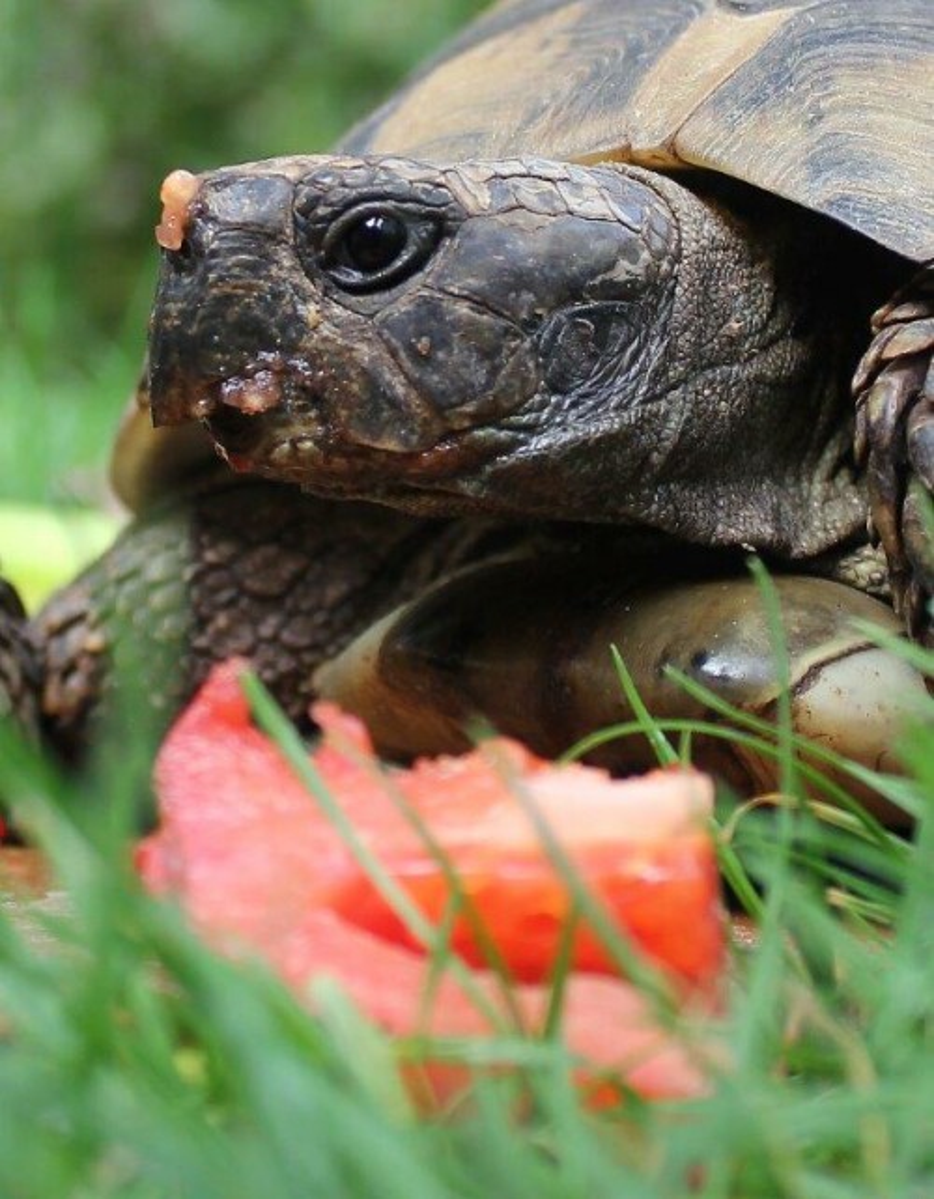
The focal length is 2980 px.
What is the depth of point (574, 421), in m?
0.261
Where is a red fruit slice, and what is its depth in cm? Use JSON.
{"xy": [492, 854], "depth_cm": 19.5}
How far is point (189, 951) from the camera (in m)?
0.176
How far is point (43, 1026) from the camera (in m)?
0.182
